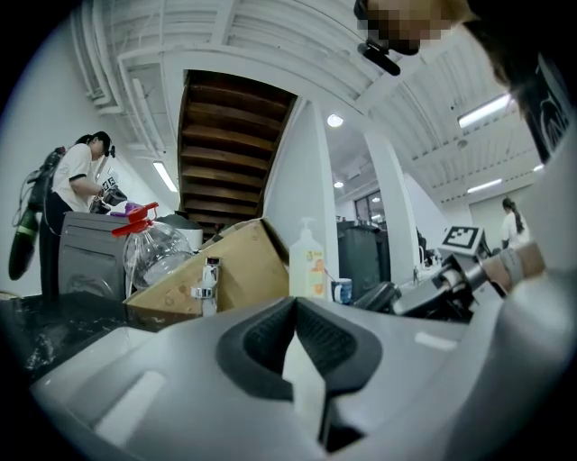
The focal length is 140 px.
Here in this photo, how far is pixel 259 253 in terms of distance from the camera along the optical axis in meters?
0.398

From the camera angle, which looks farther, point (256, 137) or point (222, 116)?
point (256, 137)

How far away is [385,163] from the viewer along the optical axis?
1304mm

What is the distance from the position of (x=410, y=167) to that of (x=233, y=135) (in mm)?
3182

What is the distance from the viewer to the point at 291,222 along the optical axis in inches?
53.53

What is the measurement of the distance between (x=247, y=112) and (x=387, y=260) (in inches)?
95.70

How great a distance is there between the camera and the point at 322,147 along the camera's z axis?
1035 millimetres

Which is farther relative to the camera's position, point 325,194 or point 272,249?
point 325,194

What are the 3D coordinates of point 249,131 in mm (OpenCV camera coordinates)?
(-539, -1277, 1477)

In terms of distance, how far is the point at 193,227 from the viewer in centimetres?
119.3

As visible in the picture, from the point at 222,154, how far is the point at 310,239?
6.030ft

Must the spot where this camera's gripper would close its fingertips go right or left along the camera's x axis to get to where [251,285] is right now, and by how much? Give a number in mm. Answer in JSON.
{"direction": "left", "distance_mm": 130}

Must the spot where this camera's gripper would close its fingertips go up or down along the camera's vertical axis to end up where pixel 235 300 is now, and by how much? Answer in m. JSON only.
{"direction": "down", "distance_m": 0.160}

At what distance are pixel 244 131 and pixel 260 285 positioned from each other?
1.885 metres

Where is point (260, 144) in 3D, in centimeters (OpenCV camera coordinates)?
(-40.9, -112.6, 158.6)

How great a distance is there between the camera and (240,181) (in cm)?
187.1

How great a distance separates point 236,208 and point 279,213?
95.1cm

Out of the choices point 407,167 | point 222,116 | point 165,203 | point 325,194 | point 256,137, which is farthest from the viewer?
point 165,203

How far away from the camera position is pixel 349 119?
4.476 feet

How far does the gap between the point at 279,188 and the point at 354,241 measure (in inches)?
48.90

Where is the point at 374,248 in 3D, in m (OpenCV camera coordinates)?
(0.798, 0.172, 1.182)

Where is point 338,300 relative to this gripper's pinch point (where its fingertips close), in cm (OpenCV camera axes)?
(15.0, 18.3, 30.4)

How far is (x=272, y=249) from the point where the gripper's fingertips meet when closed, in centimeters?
31.0

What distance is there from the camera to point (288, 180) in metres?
1.576

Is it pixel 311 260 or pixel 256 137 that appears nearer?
pixel 311 260

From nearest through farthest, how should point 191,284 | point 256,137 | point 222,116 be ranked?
point 191,284 < point 222,116 < point 256,137

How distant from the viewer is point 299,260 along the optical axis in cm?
37.7
